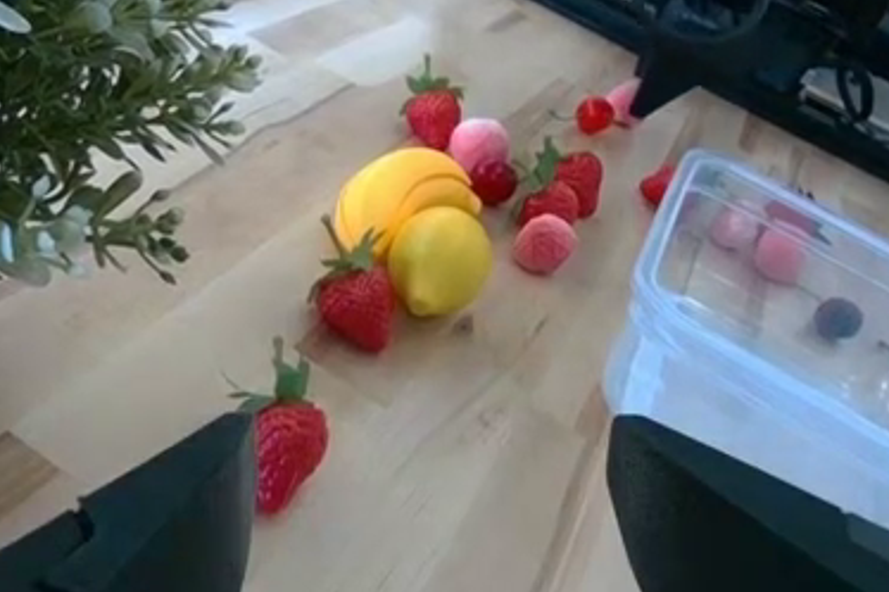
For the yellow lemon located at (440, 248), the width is 4.3 cm.
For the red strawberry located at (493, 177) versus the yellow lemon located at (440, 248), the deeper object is the red strawberry.
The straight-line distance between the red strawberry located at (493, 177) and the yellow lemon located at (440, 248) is 11.4 cm.
